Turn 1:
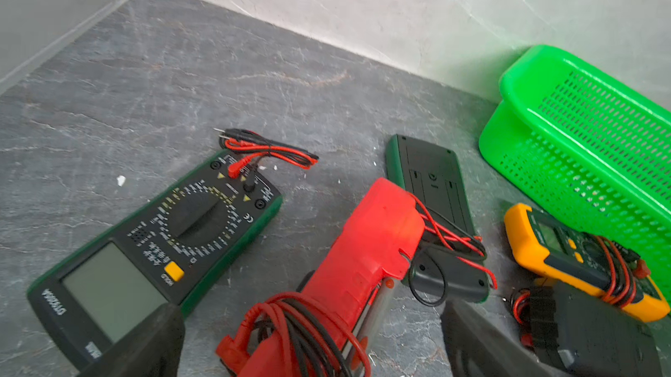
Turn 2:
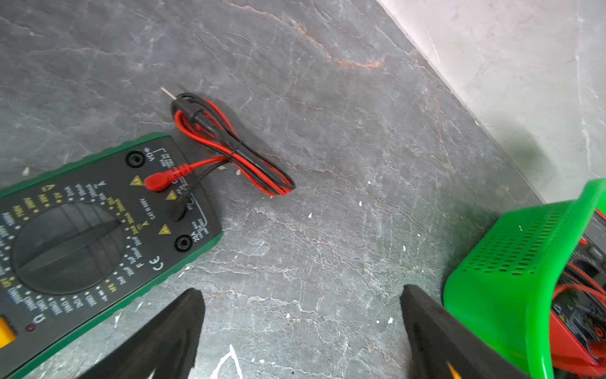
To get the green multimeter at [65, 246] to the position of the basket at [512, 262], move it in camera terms 32.2 cm to the right, 4.1 cm down and 9.2 cm forward.
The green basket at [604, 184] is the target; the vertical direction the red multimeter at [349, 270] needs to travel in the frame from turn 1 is up.
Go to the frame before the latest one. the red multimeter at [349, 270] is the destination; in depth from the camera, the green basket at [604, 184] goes closer
